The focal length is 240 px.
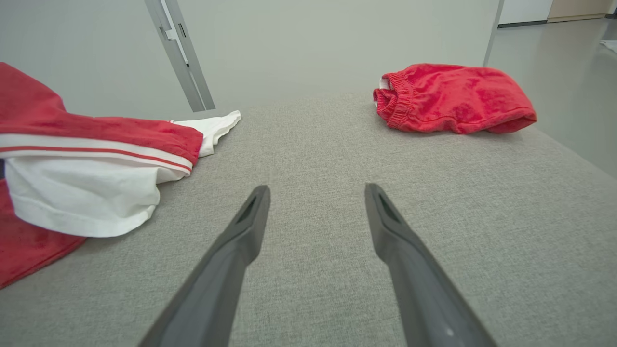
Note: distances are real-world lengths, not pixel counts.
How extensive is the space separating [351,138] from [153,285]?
25.2cm

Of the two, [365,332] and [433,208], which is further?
[433,208]

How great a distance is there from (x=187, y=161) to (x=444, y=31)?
87.7cm

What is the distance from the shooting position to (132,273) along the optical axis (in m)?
0.190

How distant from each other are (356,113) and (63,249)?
368 mm

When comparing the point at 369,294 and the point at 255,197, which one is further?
the point at 369,294

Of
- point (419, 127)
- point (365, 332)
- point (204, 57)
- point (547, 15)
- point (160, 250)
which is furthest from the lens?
point (547, 15)

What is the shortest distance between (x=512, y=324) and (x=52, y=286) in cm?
34.7

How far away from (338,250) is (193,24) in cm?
74.3

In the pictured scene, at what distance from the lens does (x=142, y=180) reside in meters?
0.225

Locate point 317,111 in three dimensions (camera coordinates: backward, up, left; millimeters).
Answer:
(-379, 98, -16)

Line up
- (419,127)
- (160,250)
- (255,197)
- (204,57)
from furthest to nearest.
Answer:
(204,57) > (419,127) > (160,250) > (255,197)

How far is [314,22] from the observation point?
68.9cm

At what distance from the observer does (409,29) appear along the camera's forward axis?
0.736 metres

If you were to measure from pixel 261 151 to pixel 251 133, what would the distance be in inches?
2.06

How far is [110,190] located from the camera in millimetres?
211

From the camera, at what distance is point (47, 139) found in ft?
0.622

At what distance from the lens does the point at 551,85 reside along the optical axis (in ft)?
4.344

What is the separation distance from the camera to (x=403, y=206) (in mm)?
213

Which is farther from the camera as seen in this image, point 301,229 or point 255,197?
point 301,229

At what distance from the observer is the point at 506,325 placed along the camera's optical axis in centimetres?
14.5

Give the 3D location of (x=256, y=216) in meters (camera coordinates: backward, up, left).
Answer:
(-0.088, -0.016, 0.019)

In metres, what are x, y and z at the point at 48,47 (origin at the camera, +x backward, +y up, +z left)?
(-0.622, 0.352, 0.723)
